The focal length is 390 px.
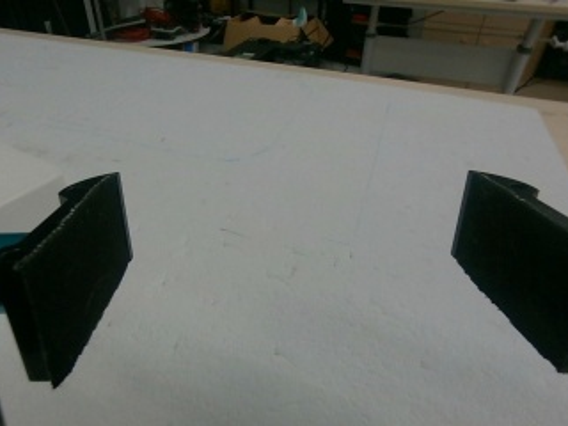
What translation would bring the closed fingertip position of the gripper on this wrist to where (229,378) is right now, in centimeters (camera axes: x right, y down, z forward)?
(-2.1, 5.2, 2.2)

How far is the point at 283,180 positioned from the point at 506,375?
0.15m

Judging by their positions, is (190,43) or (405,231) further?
(190,43)

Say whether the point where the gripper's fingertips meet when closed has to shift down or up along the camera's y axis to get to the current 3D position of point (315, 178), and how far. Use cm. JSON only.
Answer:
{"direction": "up", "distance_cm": 2.8}

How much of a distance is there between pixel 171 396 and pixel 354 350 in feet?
0.22

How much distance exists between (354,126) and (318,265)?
16.1cm

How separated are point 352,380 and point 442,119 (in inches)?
10.12

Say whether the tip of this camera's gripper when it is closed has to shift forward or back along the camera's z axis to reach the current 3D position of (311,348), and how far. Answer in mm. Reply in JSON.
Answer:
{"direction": "forward", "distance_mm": 34}

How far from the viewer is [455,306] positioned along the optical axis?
0.551 ft

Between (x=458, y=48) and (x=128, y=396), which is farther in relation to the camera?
(x=458, y=48)

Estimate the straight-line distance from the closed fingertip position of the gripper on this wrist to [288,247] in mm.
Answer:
79

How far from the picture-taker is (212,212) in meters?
0.21

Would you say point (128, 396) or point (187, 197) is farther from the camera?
point (187, 197)

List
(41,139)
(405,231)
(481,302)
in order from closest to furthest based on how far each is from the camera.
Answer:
(481,302) < (405,231) < (41,139)

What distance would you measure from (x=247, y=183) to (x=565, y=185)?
0.20 metres

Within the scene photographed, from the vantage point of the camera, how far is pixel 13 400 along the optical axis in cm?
12.2

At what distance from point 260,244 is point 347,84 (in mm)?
258

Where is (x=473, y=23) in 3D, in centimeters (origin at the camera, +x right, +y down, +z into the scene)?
(96.8, -97.4, 203.5)

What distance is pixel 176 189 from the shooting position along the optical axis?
22.6cm

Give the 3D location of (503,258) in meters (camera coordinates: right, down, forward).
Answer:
(0.048, 0.010, 0.087)

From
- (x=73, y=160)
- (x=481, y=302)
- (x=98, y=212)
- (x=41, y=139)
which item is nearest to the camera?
(x=98, y=212)

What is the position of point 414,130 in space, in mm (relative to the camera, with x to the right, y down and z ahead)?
(101, -65, 307)

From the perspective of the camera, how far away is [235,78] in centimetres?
38.8

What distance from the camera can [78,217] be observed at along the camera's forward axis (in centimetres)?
7.3

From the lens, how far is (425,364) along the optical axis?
145 mm

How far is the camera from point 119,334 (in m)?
0.14

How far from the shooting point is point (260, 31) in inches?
92.57
